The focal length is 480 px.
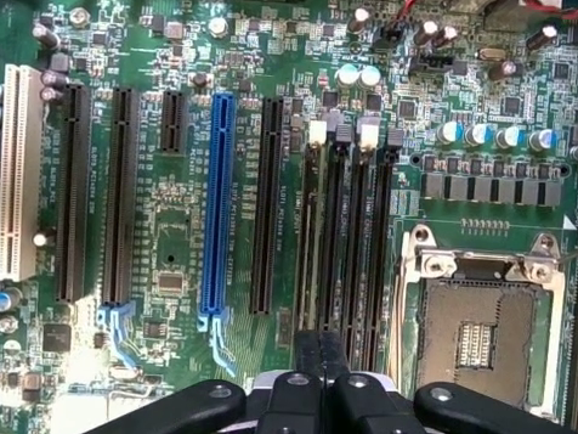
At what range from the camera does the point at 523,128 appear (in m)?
0.207

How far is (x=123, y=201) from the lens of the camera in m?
0.194

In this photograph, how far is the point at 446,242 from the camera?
0.208 m

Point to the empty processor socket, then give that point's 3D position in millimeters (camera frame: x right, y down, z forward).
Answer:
(482, 332), at (85, 50, 211)

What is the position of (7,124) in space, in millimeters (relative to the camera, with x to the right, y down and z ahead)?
(-109, -36, 181)

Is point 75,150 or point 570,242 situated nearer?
point 75,150

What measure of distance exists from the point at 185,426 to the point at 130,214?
12.3cm

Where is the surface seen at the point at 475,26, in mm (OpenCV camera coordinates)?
(80, -82, 204)

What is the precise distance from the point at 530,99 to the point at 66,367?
231 millimetres

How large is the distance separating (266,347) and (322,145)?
0.292 ft

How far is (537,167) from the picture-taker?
0.209 meters

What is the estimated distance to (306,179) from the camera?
20.2cm

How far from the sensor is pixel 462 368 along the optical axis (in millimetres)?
211

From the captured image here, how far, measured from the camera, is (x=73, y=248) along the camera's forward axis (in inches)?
7.51

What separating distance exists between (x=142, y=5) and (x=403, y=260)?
15.4 centimetres

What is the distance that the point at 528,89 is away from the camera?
207mm
